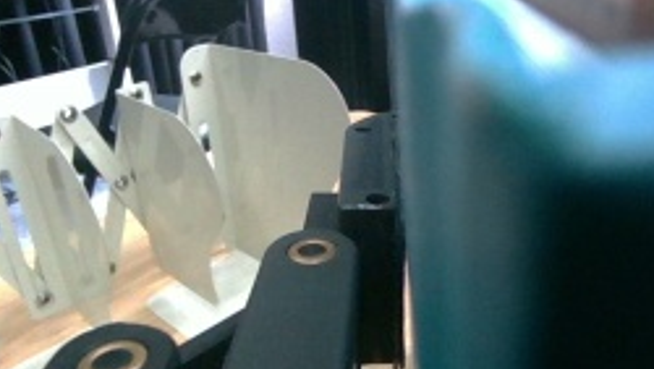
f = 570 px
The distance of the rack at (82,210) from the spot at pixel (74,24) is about 78 in.
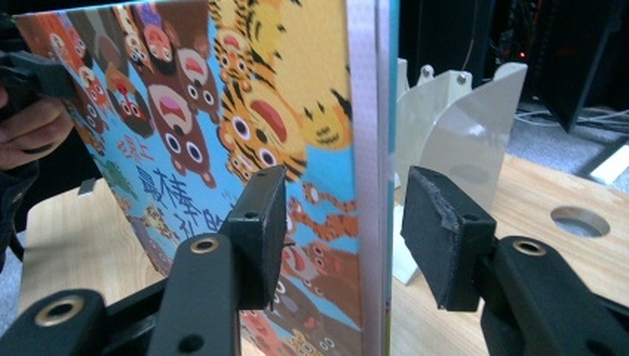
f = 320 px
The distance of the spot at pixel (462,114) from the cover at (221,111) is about 7 in.
